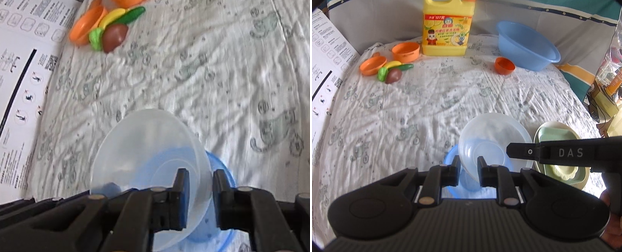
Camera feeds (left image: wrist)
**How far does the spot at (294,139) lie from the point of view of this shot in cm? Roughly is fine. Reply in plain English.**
Estimated at 23 centimeters.

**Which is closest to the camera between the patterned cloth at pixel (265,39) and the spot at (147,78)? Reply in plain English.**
The closer one is the patterned cloth at pixel (265,39).

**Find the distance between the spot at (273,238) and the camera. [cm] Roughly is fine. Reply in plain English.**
That's 6 centimeters.

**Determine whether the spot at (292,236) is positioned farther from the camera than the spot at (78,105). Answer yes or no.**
No.

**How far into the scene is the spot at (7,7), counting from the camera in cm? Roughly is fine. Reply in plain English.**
Roughly 63 centimeters from the viewpoint.

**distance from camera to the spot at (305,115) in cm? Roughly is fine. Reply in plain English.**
Close to 23 centimeters.

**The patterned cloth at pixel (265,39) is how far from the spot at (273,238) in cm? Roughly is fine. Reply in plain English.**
The distance is about 27 centimeters.

